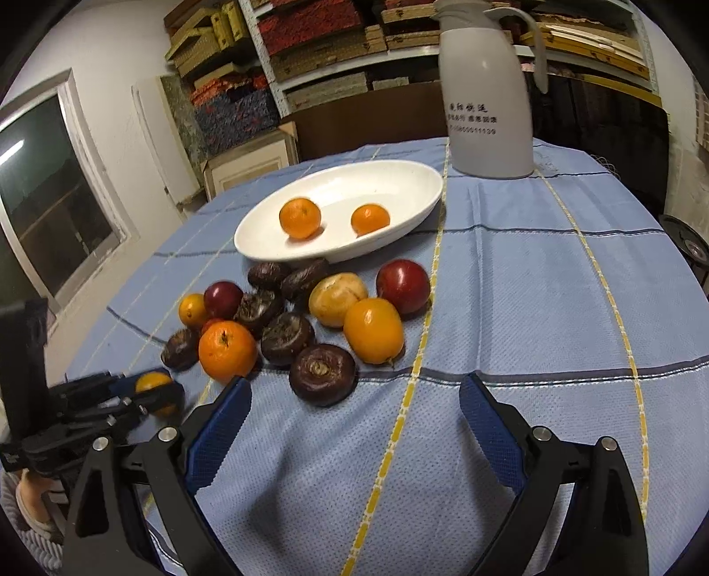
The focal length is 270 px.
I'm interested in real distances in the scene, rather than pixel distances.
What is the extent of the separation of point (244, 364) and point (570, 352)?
21.7cm

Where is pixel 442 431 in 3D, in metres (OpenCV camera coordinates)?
(0.045, 0.068, 0.126)

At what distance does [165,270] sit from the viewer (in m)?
0.400

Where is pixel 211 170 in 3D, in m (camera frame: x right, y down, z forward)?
(-0.832, -0.749, 1.268)

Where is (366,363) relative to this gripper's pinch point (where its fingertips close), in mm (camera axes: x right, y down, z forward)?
(5, 3, 44)

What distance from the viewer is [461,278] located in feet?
0.673

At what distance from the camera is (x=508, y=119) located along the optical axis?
26.3 cm

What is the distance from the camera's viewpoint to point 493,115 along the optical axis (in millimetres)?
265

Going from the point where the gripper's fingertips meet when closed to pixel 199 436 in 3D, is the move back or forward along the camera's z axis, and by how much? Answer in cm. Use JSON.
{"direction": "back", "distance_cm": 6.1}

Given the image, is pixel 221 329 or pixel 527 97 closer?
pixel 221 329

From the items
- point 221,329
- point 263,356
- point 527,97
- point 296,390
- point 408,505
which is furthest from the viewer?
point 527,97

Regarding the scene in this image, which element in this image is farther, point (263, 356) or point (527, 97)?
point (527, 97)

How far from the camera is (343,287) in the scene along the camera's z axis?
18.4 cm

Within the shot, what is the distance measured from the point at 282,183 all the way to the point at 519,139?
47.7 cm

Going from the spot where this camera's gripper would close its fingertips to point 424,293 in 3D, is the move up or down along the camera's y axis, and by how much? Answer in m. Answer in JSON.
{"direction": "up", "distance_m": 0.042}

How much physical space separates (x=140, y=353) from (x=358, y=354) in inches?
10.97

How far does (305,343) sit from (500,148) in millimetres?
353

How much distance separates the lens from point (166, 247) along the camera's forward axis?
49.2 cm

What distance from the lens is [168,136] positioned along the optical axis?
103.9 cm

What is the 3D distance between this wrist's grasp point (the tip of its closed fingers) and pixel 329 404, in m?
0.042

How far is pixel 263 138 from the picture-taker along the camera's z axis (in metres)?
1.107

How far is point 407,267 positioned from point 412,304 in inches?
0.97

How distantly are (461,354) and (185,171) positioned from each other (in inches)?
66.81

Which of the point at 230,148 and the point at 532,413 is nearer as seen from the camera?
the point at 532,413

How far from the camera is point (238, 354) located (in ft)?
0.561

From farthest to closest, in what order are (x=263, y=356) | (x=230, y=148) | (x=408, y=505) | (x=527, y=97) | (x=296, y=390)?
(x=230, y=148), (x=527, y=97), (x=263, y=356), (x=296, y=390), (x=408, y=505)

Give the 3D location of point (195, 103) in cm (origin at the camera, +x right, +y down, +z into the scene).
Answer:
(-96.9, -119.1, 109.6)
